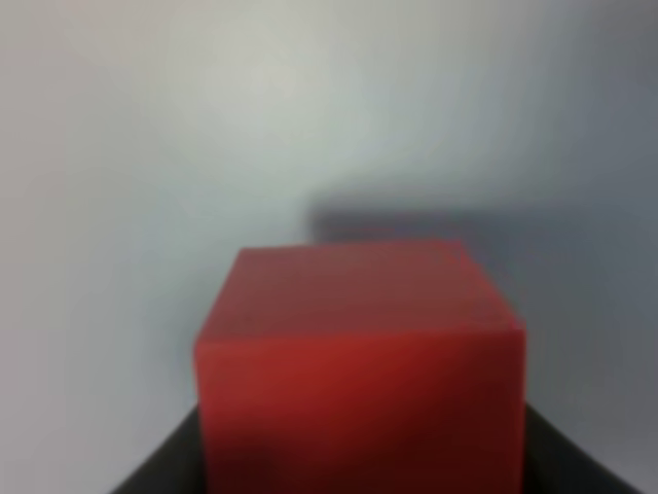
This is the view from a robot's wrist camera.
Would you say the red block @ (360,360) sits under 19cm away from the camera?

yes

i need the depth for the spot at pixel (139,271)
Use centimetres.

It's roughly 15.4cm from the lens.

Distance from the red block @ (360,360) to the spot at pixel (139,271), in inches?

Somewhere around 3.3in.

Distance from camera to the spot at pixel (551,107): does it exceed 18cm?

no

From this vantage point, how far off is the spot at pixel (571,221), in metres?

Estimated at 0.140m.

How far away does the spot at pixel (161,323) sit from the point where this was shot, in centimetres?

It's roughly 15.8cm from the lens.

